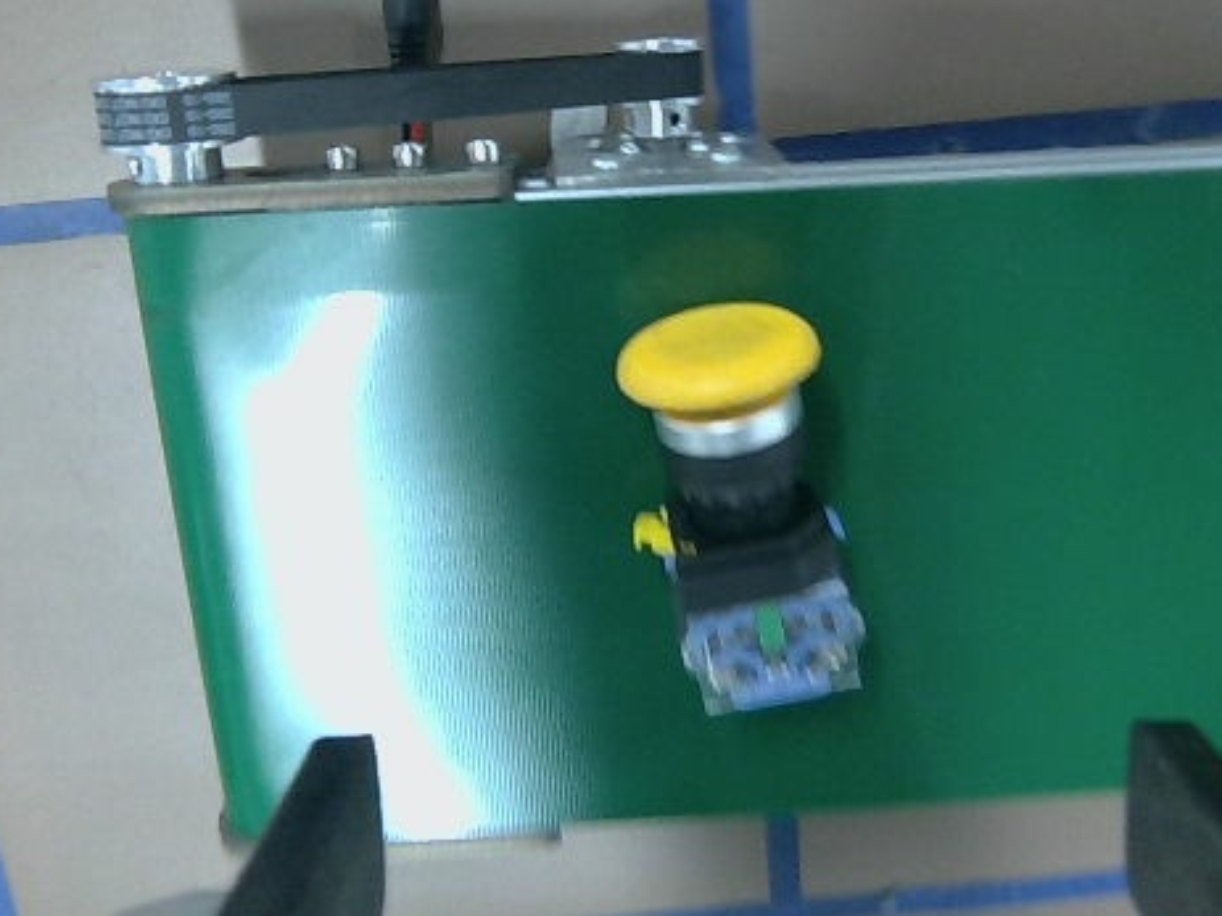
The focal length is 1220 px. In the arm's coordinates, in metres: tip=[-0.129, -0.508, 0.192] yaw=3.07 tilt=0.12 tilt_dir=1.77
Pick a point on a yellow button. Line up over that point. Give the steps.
Yellow button: pixel (708, 362)
Spot straight below the gripper: (695, 489)
Gap right in the image ≈ 0.002 m
Gap up in the image ≈ 0.028 m
Image right, in the arm's axes = (cos(yaw), sin(yaw)) = (cos(3.07), sin(3.07)) = (-0.997, 0.072)
Image up, in the arm's axes = (-sin(yaw), cos(yaw)) = (-0.072, -0.997)
Move = gap right × image right + gap up × image up = 0.002 × (-0.997, 0.072) + 0.028 × (-0.072, -0.997) = (-0.004, -0.028) m
New position = tip + move = (-0.129, -0.508) + (-0.004, -0.028) = (-0.133, -0.536) m
Length of the move = √((-0.004)² + (-0.028)²) = 0.028 m
Already lined up (within 0.02 m)? 0.028 ≥ 0.02, so no
